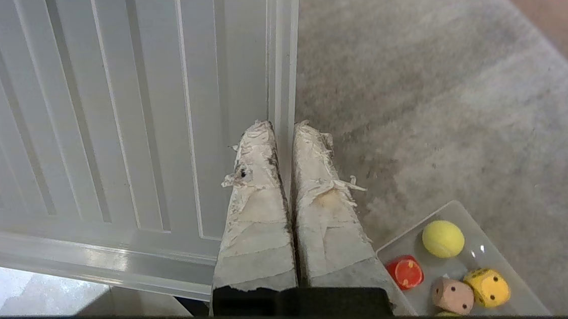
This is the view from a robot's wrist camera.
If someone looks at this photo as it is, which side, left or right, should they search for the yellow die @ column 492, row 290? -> Right
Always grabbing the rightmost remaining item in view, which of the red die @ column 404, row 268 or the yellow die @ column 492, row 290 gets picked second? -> The red die
